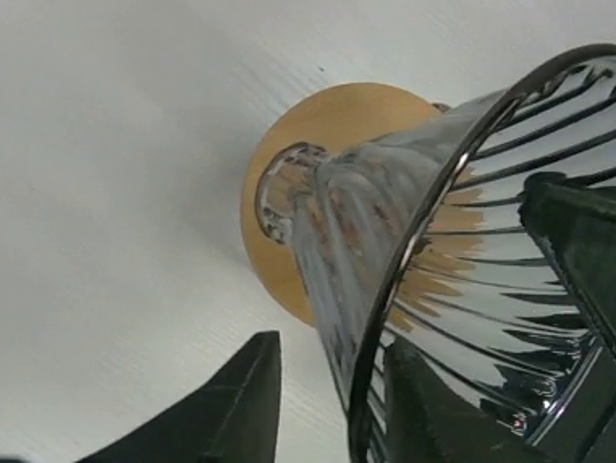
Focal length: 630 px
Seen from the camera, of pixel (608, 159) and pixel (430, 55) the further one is pixel (430, 55).
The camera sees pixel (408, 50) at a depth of 41.2 centimetres.
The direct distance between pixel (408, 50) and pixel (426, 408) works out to 35.0 centimetres.
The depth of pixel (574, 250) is 16.2 centimetres.
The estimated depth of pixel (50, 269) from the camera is 35.8 centimetres.
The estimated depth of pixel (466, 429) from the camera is 8.8 centimetres.
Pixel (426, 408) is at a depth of 9.5 centimetres.
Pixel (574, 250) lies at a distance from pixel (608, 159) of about 3.3 centimetres.
